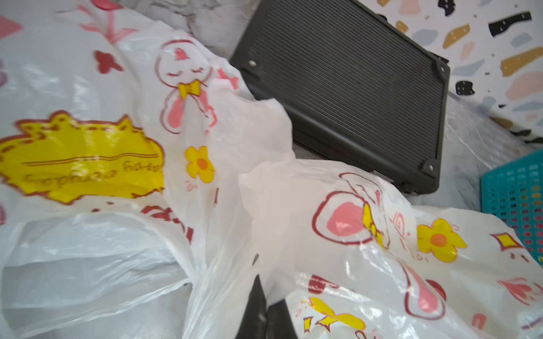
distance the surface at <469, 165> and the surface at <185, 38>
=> roughly 50 cm
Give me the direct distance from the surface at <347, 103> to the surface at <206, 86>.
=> roughly 16 cm
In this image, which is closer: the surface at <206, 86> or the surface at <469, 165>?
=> the surface at <206, 86>
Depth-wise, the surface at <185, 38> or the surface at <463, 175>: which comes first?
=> the surface at <185, 38>
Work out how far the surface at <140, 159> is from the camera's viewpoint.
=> roughly 16 cm
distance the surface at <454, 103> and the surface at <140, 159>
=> roughly 54 cm
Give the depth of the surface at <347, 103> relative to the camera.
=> roughly 22 cm
